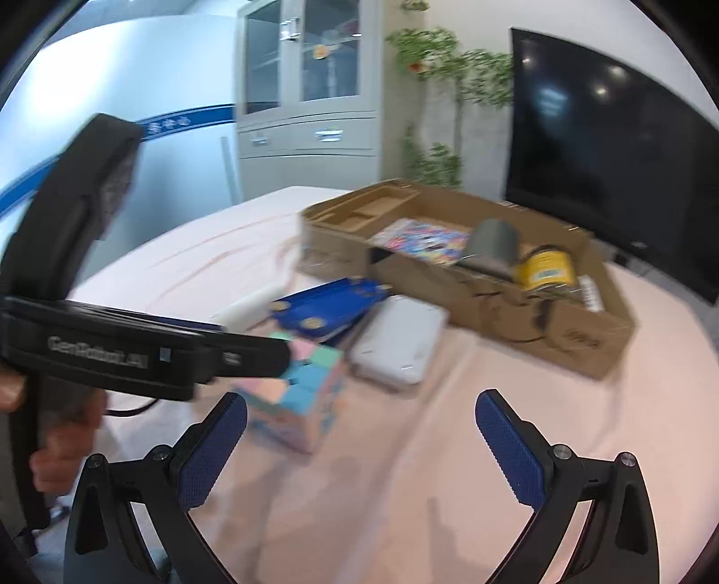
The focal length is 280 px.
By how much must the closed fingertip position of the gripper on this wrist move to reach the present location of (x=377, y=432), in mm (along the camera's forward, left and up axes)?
(65, -13, -57)

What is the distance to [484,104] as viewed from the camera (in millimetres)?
802

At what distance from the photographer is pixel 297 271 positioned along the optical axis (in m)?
0.38

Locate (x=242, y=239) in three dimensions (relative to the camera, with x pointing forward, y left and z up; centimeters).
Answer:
(47.2, 21.7, 13.1)

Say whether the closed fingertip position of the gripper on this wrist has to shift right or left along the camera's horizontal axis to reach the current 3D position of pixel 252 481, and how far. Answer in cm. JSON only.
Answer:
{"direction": "left", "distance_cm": 7.5}

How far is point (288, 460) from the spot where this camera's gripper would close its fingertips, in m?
0.10

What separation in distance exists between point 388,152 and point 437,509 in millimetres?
1026

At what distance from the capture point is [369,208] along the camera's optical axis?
0.49 m

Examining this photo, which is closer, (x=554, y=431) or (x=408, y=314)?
(x=554, y=431)

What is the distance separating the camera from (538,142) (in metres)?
0.61

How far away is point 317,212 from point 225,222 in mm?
275

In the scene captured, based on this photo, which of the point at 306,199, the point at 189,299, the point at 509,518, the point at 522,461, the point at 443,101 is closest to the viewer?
the point at 522,461

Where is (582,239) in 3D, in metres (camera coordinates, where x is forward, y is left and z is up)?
(0.389, -0.426, 0.134)

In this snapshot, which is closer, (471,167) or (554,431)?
(554,431)

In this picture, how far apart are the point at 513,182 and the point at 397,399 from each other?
86.2cm

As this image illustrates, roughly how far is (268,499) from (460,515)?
129mm

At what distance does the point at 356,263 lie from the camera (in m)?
0.33

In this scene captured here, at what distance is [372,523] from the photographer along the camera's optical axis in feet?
0.45

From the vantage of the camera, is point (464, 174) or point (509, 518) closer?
point (509, 518)

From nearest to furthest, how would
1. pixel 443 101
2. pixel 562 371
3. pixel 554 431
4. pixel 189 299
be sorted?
pixel 554 431, pixel 562 371, pixel 189 299, pixel 443 101

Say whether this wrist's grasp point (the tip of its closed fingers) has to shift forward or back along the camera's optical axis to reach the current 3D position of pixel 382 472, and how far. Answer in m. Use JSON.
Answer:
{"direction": "forward", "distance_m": 0.038}

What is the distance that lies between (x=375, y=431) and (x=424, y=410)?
0.147ft

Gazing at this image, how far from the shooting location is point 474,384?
0.23 m

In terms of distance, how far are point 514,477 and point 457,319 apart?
0.23 meters

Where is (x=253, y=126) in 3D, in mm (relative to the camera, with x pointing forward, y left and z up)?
(1032, 505, 871)

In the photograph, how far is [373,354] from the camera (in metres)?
0.24

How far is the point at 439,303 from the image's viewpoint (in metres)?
0.29
